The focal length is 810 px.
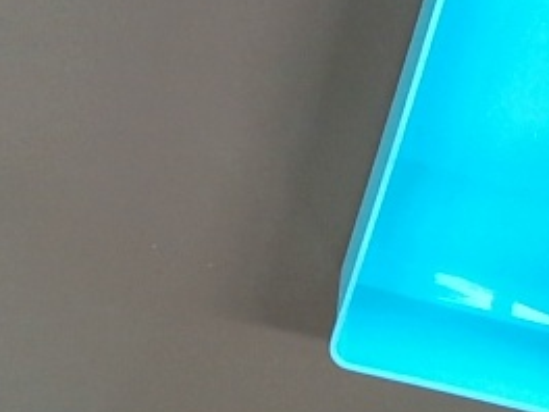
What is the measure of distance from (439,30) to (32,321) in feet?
1.187

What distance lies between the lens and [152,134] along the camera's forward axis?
55.1 centimetres

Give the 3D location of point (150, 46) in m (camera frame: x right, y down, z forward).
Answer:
(-0.082, -0.106, 0.530)

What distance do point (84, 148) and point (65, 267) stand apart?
0.092m

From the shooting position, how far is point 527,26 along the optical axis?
1.686ft

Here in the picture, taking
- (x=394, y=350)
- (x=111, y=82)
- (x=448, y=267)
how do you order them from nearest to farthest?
1. (x=394, y=350)
2. (x=111, y=82)
3. (x=448, y=267)

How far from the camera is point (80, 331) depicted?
607mm

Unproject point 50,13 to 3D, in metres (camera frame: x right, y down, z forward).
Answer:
(-0.148, -0.128, 0.524)

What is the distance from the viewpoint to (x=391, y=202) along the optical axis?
1.842 feet

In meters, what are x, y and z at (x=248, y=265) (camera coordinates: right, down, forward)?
(-0.019, 0.042, 0.582)

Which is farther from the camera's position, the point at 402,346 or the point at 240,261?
the point at 240,261

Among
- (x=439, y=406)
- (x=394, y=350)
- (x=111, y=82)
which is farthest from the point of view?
(x=439, y=406)

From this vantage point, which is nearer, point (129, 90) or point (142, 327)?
point (129, 90)

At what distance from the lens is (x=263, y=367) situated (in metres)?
0.612

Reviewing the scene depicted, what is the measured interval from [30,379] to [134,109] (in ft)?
0.761

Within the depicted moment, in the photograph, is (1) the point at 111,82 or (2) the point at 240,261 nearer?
(1) the point at 111,82

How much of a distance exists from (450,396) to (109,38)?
361 mm

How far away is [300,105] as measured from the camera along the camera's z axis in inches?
21.24

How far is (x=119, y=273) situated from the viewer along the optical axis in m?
0.589

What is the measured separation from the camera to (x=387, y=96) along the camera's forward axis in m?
0.535

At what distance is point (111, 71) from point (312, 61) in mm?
136

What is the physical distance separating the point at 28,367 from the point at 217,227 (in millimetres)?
188

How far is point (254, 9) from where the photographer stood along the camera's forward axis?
519mm
